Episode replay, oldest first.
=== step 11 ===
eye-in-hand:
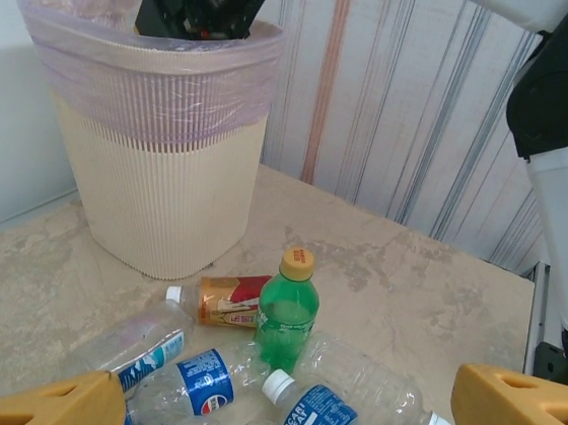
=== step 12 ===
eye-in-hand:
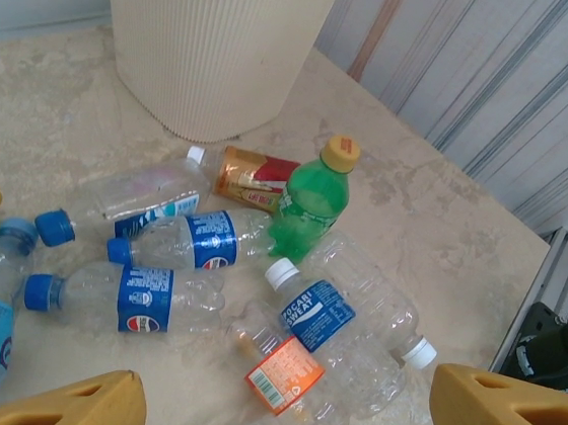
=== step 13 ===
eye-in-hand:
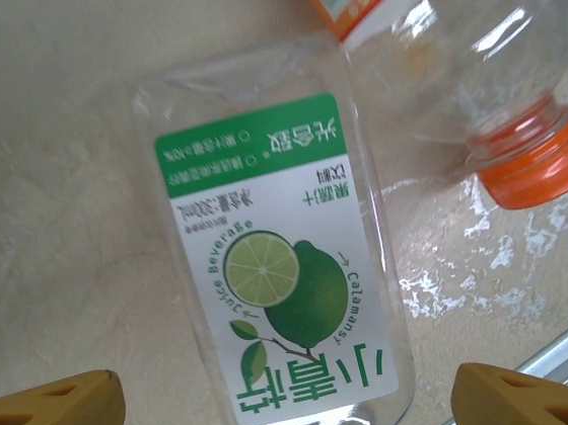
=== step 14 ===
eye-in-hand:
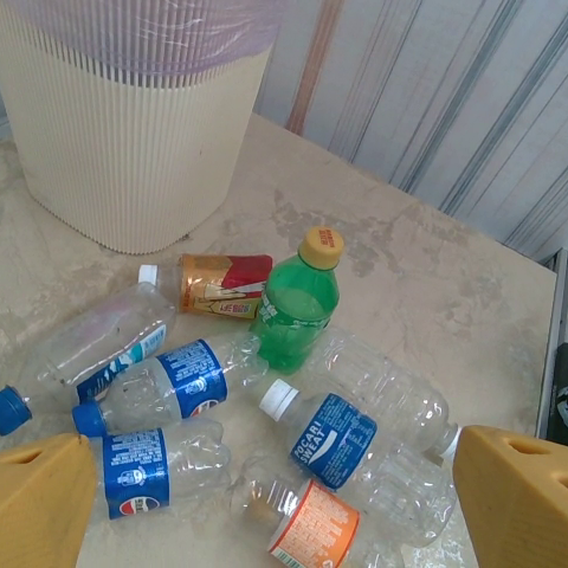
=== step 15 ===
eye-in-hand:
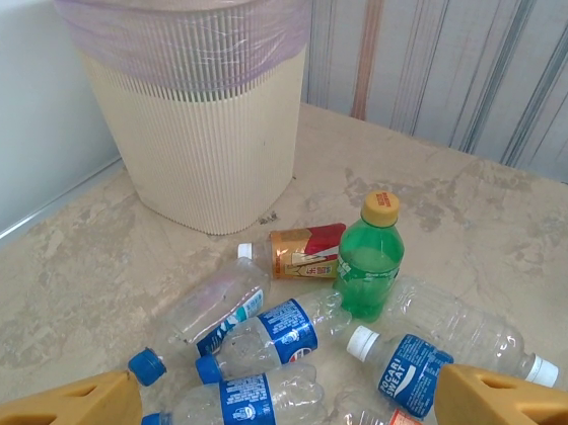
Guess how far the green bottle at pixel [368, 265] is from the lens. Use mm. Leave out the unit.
368
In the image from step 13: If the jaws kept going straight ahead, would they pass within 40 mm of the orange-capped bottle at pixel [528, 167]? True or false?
false
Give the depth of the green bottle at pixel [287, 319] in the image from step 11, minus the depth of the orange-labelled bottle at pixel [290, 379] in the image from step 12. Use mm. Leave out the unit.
75
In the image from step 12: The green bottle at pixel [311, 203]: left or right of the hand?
right
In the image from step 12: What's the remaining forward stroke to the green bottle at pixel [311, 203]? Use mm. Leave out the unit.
275
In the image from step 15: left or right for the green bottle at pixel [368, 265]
right
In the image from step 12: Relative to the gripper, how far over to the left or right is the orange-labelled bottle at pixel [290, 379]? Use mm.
right: 6
